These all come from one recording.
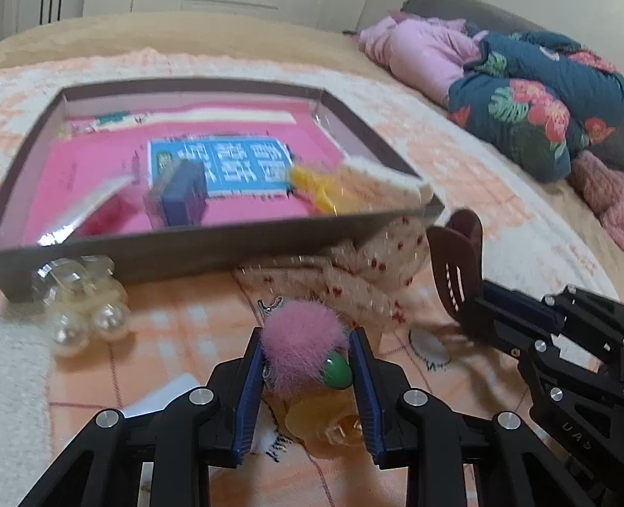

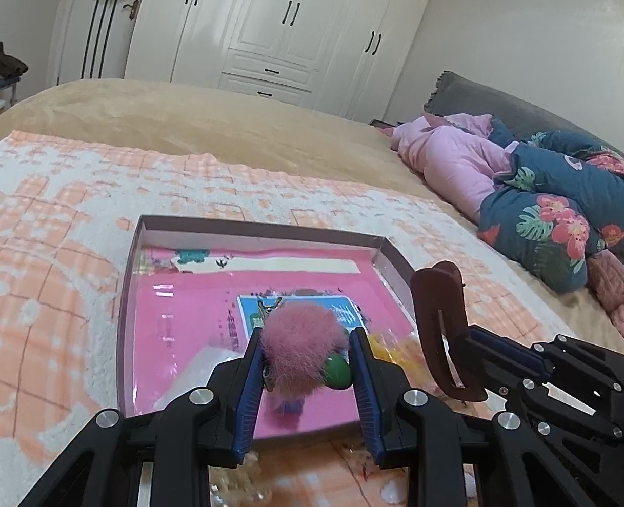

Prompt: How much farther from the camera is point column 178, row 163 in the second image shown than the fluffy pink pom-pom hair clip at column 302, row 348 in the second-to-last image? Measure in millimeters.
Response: 382 millimeters

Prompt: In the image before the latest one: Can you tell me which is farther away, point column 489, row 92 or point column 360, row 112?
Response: Point column 489, row 92

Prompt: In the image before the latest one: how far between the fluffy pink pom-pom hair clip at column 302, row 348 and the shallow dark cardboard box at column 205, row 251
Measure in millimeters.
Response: Approximately 78 millimeters

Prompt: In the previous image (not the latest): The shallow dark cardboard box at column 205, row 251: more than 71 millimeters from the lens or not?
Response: Yes

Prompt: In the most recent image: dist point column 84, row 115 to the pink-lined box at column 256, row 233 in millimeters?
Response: Approximately 664 millimeters

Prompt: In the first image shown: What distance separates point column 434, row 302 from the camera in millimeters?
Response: Approximately 202 millimeters

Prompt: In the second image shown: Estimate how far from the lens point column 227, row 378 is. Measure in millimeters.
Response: Approximately 87 millimeters

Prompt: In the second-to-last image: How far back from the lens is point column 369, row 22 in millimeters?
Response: Approximately 2256 millimeters

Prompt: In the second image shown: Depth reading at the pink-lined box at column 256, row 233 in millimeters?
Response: Approximately 344 millimeters

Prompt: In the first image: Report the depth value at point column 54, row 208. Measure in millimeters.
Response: Approximately 159 millimeters

